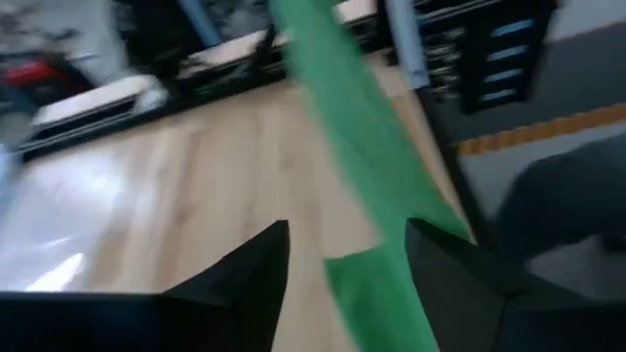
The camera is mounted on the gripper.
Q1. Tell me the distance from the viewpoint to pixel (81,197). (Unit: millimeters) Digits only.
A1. 502

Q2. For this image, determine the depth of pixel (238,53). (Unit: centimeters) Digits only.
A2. 58.3

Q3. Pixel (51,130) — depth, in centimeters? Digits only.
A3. 62.9

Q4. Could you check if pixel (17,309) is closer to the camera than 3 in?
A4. Yes.

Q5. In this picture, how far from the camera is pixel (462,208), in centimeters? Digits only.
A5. 31.5

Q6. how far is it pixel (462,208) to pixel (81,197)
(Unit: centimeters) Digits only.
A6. 55.4

